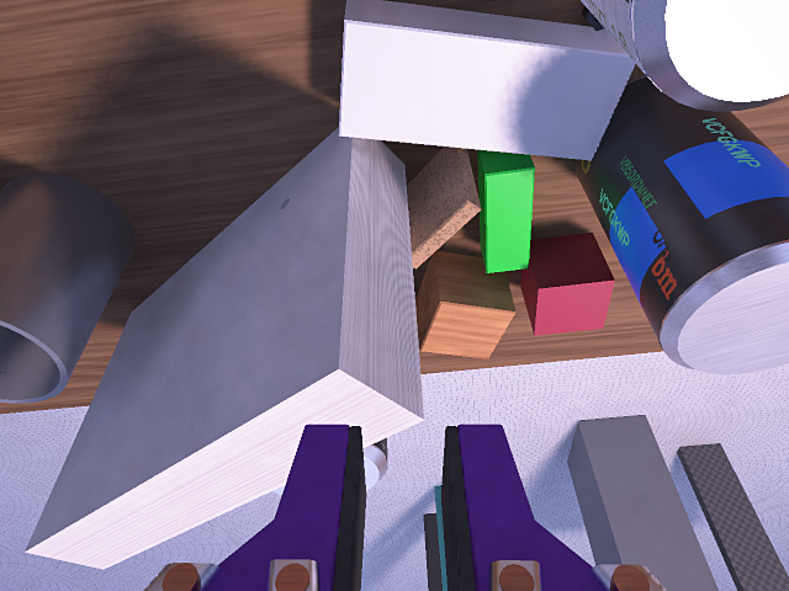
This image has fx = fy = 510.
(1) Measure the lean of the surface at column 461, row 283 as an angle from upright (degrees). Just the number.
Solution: 0
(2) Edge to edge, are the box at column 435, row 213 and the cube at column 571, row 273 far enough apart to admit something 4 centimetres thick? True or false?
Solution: true
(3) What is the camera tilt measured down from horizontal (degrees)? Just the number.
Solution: 44
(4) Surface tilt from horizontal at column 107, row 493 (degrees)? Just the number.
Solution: 90
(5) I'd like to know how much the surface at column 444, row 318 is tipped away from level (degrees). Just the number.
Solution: 0
